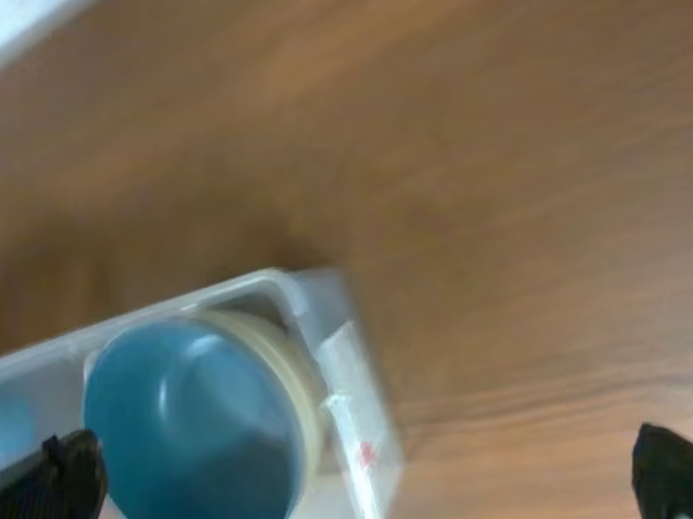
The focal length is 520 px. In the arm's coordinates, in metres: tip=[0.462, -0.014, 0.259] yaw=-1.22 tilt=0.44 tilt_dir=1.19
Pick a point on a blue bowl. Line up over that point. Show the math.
Blue bowl: at (190, 418)
Going straight down, the gripper lands at: (490, 266)
Error right in the image ≈ -0.212 m
Error up in the image ≈ -0.124 m
Image right, in the arm's axes = (cos(yaw), sin(yaw)) = (cos(-1.22), sin(-1.22)) = (0.344, -0.939)
Image up, in the arm's axes = (-sin(yaw), cos(yaw)) = (0.939, 0.344)
Move = error right × image right + error up × image up = -0.212 × (0.344, -0.939) + (-0.124) × (0.939, 0.344) = (-0.189, 0.156) m
Goal = tip + move = (0.462, -0.014) + (-0.189, 0.156) = (0.273, 0.142) m
Length of the move = √((-0.189)² + 0.156²) = 0.245 m
Lined up before the move (within 0.02 m)? 0.245 ≥ 0.02, so no
